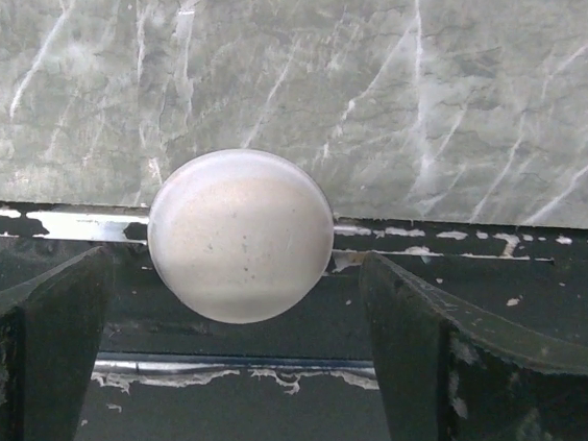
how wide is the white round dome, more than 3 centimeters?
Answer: Yes
